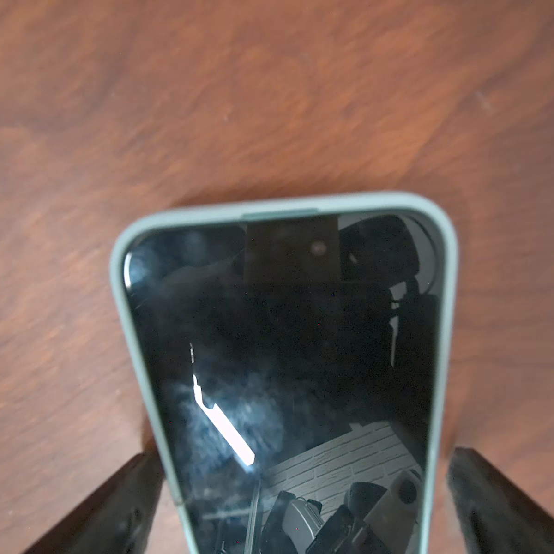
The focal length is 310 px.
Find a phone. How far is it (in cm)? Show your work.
Pixel: (285, 304)
Opposite edges: (136, 373), (446, 373)
Apparent size = 446 − 136 = 310 px
Real size ≈ 8.1 cm
Distance = focal length × real size ÷ apparent size = 310 × 8.1 ÷ 310 = 8.1 cm
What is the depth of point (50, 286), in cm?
7.7
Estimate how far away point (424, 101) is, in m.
0.068
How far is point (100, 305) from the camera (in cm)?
8.0
